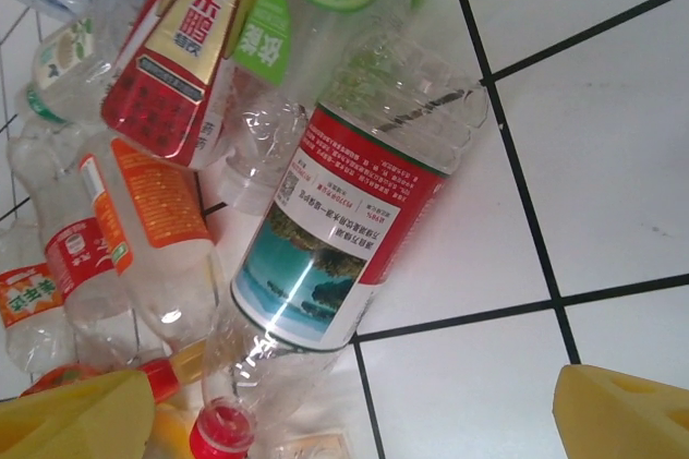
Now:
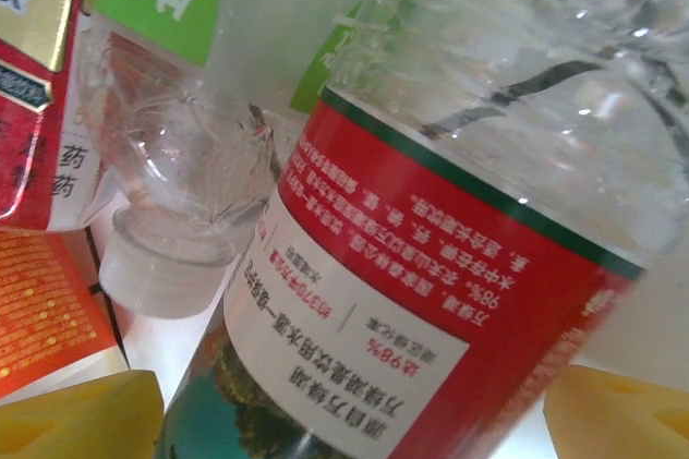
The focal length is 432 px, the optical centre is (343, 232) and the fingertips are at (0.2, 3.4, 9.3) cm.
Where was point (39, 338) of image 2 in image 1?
[184, 222]
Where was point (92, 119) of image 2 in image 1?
[220, 109]
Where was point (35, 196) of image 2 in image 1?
[187, 147]
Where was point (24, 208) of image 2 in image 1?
[181, 153]
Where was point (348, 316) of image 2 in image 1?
[359, 205]
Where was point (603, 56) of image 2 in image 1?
[429, 108]
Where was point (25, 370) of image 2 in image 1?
[177, 235]
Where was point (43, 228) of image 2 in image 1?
[187, 165]
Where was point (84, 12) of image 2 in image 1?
[224, 58]
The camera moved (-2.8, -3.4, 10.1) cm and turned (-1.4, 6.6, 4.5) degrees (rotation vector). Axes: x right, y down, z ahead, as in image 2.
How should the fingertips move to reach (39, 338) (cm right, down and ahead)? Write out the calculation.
Same point in image 1: (184, 222)
Lens distortion: small
Without the rotation = (184, 222) rotated by (1.4, -6.6, -4.5) degrees = (124, 226)
Disparity in y = 226 − 338 = -112 px
Pixels from centre = 226 − 232 = -6 px
Depth = (focal length × move down − pixels from centre × move ahead) ÷ disparity = (432 × (-3.4) − (-6) × 10.1) ÷ (-112) = (-1468.8 − (-60.6)) ÷ (-112) = -1408.2 ÷ (-112) = 12.6 cm
Right of the camera = (x − centre x) × depth ÷ focal length = (39 − 343) × 12.6 ÷ 432 = -8.9 cm
Down from the camera = (y − centre y) × depth ÷ focal length = (338 − 232) × 12.6 ÷ 432 = 3.1 cm
Offset = (right, down, depth) − fingertips = (-8.9, 3.1, 12.6) − (0.2, 3.4, 9.3) = (-9.1, -0.3, 3.3) cm
Would the fingertips close on that exact spot? no
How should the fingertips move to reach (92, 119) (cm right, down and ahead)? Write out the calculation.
Same point in image 1: (220, 109)
Lens distortion: small
Without the rotation = (220, 109) rotated by (1.4, -6.6, -4.5) degrees = (153, 105)
Disparity in x = 153 − 92 = 61 px
Pixels from centre = 153 − 343 = -190 px
Depth = (focal length × move right − pixels from centre × move ahead) ÷ disparity = (432 × (-2.8) − (-190) × 10.1) ÷ 61 = (-1209.6 − (-1919)) ÷ 61 = 709.4 ÷ 61 = 11.6 cm
Right of the camera = (x − centre x) × depth ÷ focal length = (92 − 343) × 11.6 ÷ 432 = -6.7 cm
Down from the camera = (y − centre y) × depth ÷ focal length = (119 − 232) × 11.6 ÷ 432 = -3.0 cm
Offset = (right, down, depth) − fingertips = (-6.7, -3.0, 11.6) − (0.2, 3.4, 9.3) = (-6.9, -6.4, 2.3) cm
Would the fingertips close on that exact spot? no
